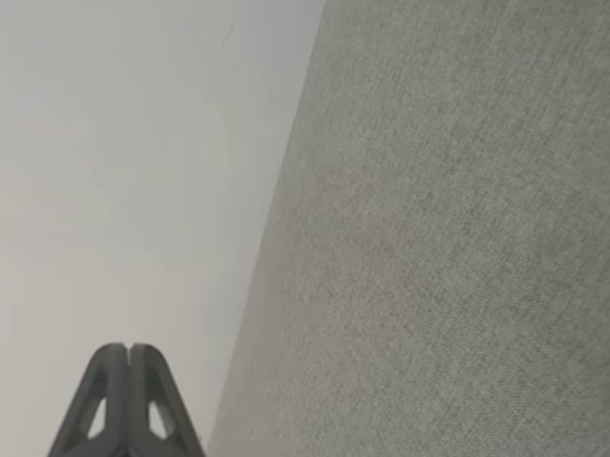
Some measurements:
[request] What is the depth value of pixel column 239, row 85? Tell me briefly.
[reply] The depth of pixel column 239, row 85 is 56.6 cm.
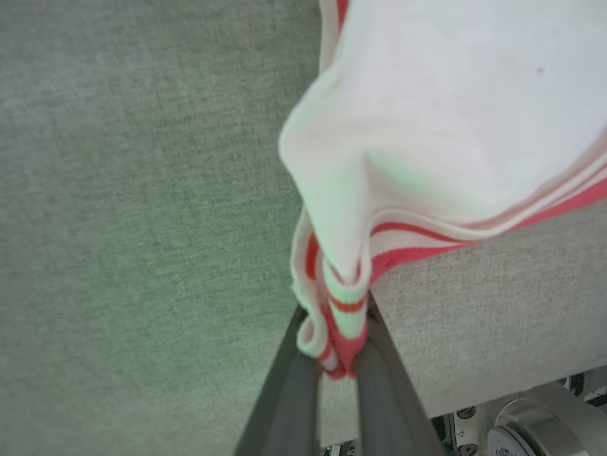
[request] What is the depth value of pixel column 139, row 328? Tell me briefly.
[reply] The depth of pixel column 139, row 328 is 11.8 cm.
